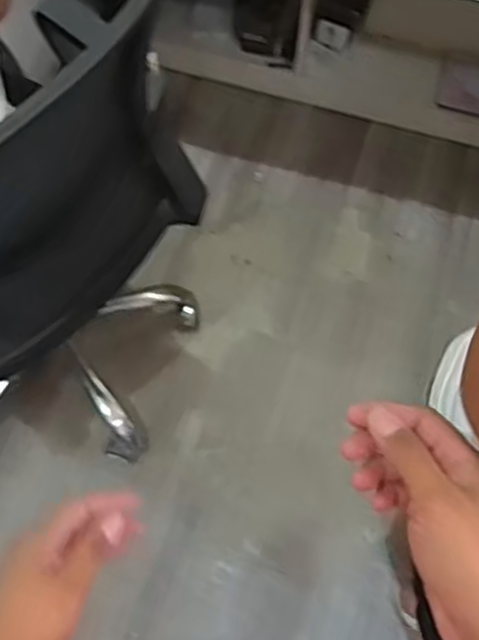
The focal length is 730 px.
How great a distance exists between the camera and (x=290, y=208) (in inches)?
67.21

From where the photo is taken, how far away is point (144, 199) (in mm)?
1020

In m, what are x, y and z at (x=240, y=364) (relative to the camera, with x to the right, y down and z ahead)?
(0.003, 0.091, 1.591)

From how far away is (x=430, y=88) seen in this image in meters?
1.738

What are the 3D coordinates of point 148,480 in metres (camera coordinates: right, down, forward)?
(-0.175, 0.304, 1.453)

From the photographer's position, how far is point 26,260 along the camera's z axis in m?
0.947

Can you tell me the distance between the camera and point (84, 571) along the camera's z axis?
0.517 m

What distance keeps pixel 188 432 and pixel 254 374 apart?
0.199m

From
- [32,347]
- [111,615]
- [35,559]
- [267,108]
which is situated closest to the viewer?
[35,559]

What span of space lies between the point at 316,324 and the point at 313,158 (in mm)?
422

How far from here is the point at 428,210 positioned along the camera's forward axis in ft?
5.640

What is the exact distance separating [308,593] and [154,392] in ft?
1.559

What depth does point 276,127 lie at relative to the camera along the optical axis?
179.8cm

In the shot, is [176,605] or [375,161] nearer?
[176,605]

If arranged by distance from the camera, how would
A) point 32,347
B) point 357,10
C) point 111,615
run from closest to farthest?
point 32,347, point 111,615, point 357,10

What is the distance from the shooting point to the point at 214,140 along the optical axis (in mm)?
1830

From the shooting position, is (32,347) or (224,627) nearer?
(32,347)

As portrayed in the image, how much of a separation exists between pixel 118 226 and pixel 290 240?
28.74 inches

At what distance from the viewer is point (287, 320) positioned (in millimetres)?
1602

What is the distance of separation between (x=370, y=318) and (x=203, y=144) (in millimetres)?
616

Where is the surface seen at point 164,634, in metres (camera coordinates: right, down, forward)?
(-0.132, 0.546, 1.359)

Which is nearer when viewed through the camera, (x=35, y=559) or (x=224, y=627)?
(x=35, y=559)

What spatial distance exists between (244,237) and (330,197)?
0.224 metres
